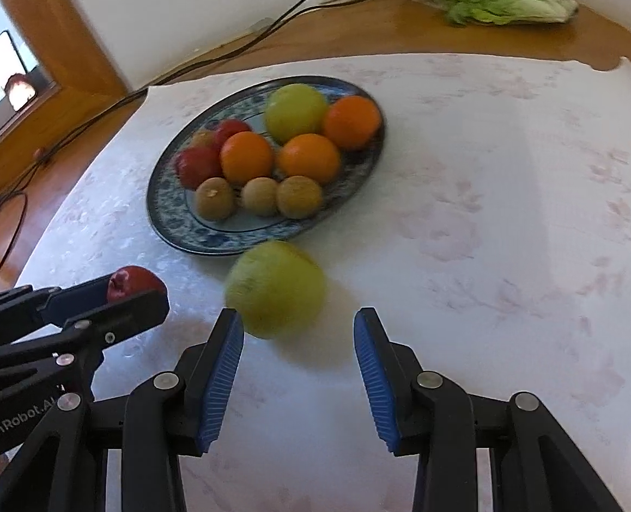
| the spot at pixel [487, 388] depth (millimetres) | 124 |
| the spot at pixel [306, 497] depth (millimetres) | 118 |
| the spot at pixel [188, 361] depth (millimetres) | 88 |
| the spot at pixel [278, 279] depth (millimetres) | 134 |
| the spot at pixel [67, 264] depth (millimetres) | 239 |
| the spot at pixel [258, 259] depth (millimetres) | 139 |
